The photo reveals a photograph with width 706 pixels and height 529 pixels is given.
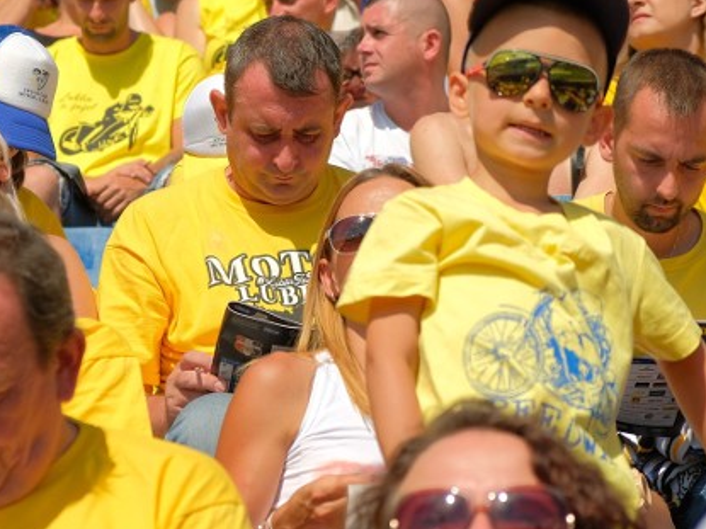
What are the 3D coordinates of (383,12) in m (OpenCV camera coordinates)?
(0.11, -0.93, 13.28)

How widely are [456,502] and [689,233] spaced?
5289mm

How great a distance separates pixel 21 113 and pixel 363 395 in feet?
12.8

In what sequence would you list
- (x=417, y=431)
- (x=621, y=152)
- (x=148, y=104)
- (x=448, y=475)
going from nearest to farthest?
(x=448, y=475) < (x=417, y=431) < (x=621, y=152) < (x=148, y=104)

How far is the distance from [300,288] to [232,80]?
0.63m

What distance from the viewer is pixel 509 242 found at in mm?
6783

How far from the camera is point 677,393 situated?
23.8ft

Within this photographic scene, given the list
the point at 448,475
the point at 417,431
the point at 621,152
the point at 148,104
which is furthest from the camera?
the point at 148,104

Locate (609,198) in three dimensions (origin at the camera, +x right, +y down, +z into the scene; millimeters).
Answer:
(742, -192, 10472)

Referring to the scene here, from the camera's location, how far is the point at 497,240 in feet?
22.3

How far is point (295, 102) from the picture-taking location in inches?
396

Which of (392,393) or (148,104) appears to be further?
(148,104)

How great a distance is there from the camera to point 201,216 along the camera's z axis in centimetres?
1032

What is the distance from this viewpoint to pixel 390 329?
6.60 m

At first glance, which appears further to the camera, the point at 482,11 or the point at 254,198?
the point at 254,198

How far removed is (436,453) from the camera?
530 cm

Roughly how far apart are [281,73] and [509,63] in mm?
3144

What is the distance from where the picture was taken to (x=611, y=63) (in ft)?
24.2

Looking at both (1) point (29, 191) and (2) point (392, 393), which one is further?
(1) point (29, 191)

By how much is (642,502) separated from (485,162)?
0.88 metres

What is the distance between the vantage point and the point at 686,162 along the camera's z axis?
984 cm

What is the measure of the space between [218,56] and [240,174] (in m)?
5.00

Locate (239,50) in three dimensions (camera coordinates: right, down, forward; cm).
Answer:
(-33, -61, 1031)
